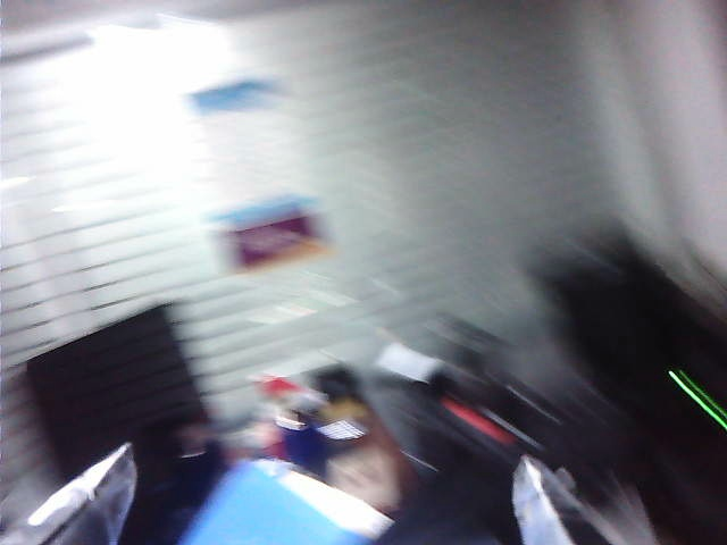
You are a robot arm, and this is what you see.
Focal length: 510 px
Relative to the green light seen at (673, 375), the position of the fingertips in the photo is lower.
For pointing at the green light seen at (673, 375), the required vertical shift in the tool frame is down.
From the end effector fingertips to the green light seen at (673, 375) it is 9.2 inches.
